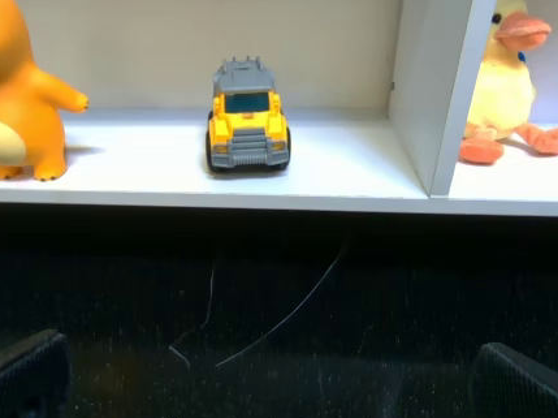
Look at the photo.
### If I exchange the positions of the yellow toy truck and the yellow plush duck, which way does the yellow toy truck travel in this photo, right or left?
right

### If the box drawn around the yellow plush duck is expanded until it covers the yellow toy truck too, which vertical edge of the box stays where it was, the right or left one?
right

